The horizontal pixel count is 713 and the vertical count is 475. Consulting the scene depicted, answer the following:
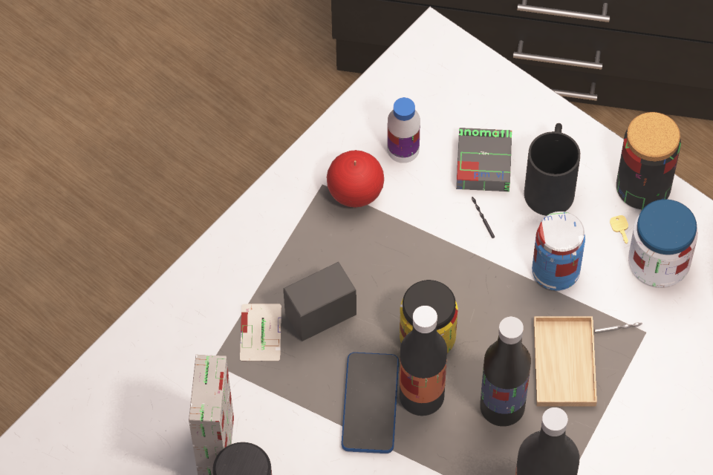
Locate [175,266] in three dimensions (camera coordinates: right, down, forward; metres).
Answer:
(-0.248, 0.040, 3.222)

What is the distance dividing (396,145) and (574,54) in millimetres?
1050

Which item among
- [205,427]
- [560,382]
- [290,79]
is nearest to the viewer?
[205,427]

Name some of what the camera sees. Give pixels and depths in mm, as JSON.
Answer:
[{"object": "card", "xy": [260, 332], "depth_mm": 3170}, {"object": "box", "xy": [484, 159], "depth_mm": 3270}]

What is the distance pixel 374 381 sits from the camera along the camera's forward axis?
10.255ft

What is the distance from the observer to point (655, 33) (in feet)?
13.54

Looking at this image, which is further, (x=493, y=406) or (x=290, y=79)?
(x=290, y=79)

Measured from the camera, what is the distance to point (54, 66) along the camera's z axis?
14.778ft

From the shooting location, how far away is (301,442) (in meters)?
3.09

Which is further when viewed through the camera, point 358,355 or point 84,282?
point 84,282

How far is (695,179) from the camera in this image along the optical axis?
4.37 meters

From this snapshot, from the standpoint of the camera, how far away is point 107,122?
444.2cm

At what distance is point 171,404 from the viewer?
3122mm

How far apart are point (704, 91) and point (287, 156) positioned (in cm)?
127.9

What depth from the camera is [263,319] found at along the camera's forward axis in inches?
125.19

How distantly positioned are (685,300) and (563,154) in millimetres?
261

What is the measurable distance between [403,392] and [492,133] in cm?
42.9

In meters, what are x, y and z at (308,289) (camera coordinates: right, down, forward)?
(-0.064, 0.069, 3.118)
